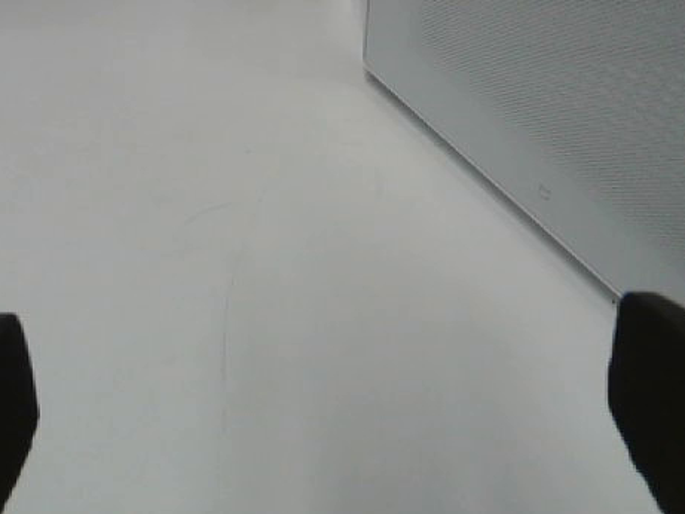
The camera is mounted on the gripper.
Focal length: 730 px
Depth reading at the dotted white panel at 593,48? Answer: Seen from the camera, the dotted white panel at 593,48 lies at a depth of 34 cm.
Tell me if the spot at 141,493 is nearer to the camera than 20 cm. Answer: No.
how far away is the spot at 336,18 from the camera in this shot Answer: The spot at 336,18 has a depth from the camera of 59 cm.
how about the spot at 291,201, is it farther than 98 cm from the camera Answer: No.
Can you tell how far the spot at 458,216 is from the camera? Answer: Relative to the camera, the spot at 458,216 sits at a depth of 47 cm.
What depth would a depth sensor at the camera report for the spot at 605,116? Answer: The camera is separated from the spot at 605,116 by 35 cm.
camera to the spot at 248,398 distance pls Answer: The z-distance from the camera to the spot at 248,398 is 39 cm.
